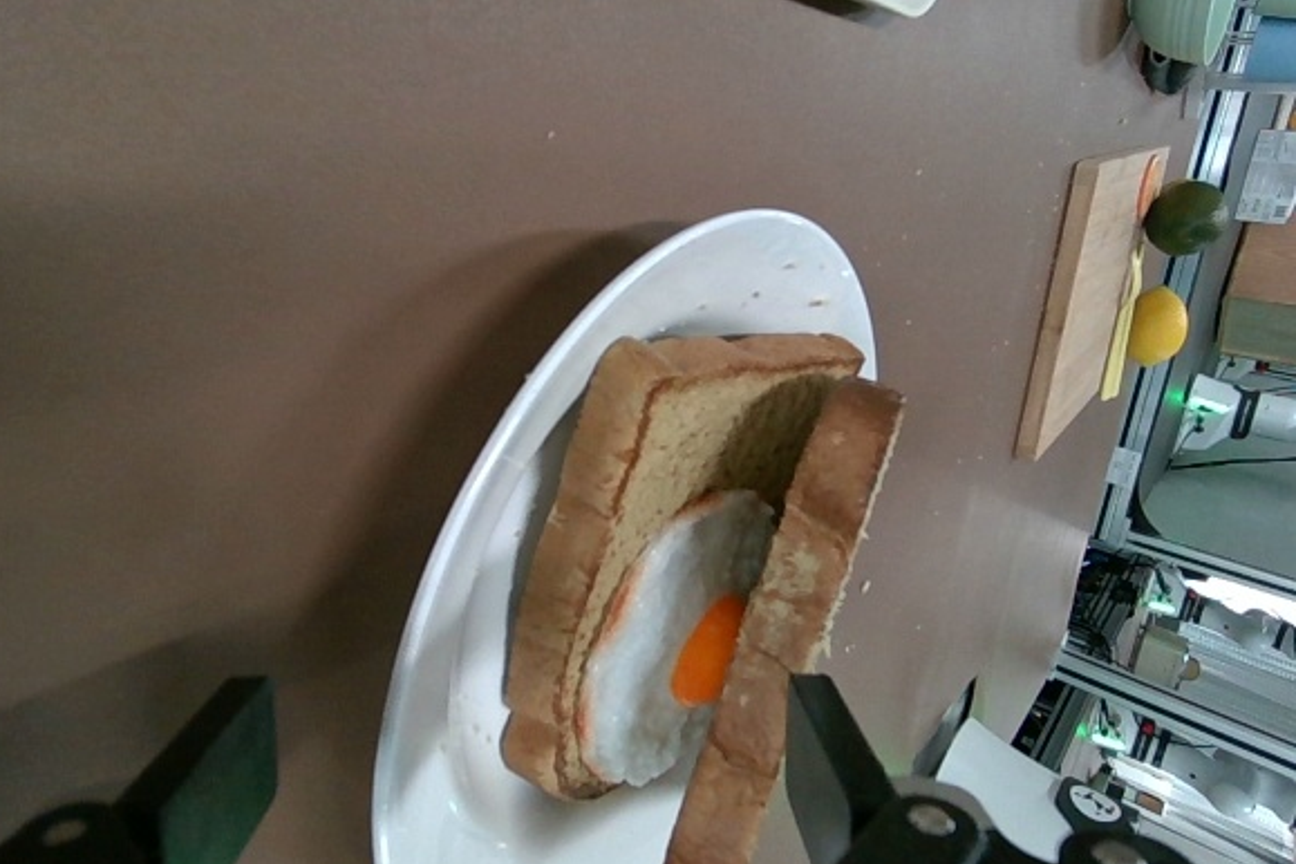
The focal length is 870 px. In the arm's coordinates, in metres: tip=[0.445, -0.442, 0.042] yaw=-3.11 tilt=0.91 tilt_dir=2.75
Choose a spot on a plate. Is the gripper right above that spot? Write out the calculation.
Plate: at (457, 824)
Spot straight below the gripper: (370, 588)
Offset right in the image ≈ 0.002 m
Offset up in the image ≈ -0.063 m
Image right, in the arm's axes = (cos(yaw), sin(yaw)) = (cos(-3.11), sin(-3.11)) = (-1.000, -0.032)
Image up, in the arm's axes = (-sin(yaw), cos(yaw)) = (0.032, -1.000)
Move = offset right * image right + offset up * image up = 0.002 * (-1.000, -0.032) + (-0.063) * (0.032, -1.000) = (-0.004, 0.063) m
New position = tip + move = (0.445, -0.442) + (-0.004, 0.063) = (0.441, -0.379) m
Distance to move = sqrt((-0.004)^2 + 0.063^2) = 0.063 m
Lined up (within 0.02 m)? 0.063 >= 0.02, so no
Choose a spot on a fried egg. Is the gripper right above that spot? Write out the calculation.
Fried egg: at (652, 686)
Spot straight below the gripper: (370, 588)
Offset right in the image ≈ 0.058 m
Offset up in the image ≈ -0.050 m
Image right, in the arm's axes = (cos(yaw), sin(yaw)) = (cos(-3.11), sin(-3.11)) = (-1.000, -0.032)
Image up, in the arm's axes = (-sin(yaw), cos(yaw)) = (0.032, -1.000)
Move = offset right * image right + offset up * image up = 0.058 * (-1.000, -0.032) + (-0.050) * (0.032, -1.000) = (-0.060, 0.048) m
New position = tip + move = (0.445, -0.442) + (-0.060, 0.048) = (0.385, -0.394) m
Distance to move = sqrt((-0.060)^2 + 0.048^2) = 0.077 m
Lined up (within 0.02 m)? 0.077 >= 0.02, so no
